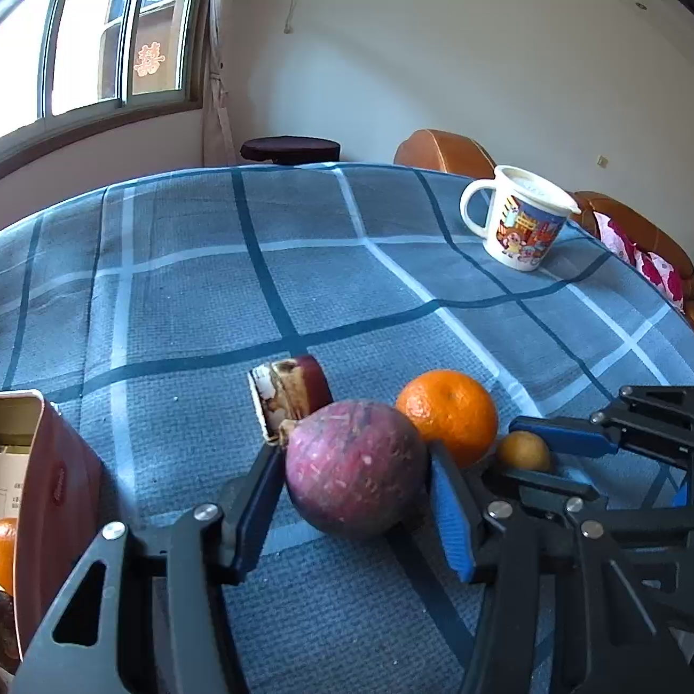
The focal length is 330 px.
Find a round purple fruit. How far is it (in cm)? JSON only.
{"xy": [357, 470], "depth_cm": 9.0}
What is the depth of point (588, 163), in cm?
167.1
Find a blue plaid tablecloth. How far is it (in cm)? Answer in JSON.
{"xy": [309, 278], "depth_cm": 23.2}
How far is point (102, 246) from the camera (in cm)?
19.5
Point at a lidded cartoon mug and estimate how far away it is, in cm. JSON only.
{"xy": [520, 225], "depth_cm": 27.5}
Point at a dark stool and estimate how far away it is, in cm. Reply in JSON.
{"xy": [290, 150], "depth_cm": 150.7}
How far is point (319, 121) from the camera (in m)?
1.79
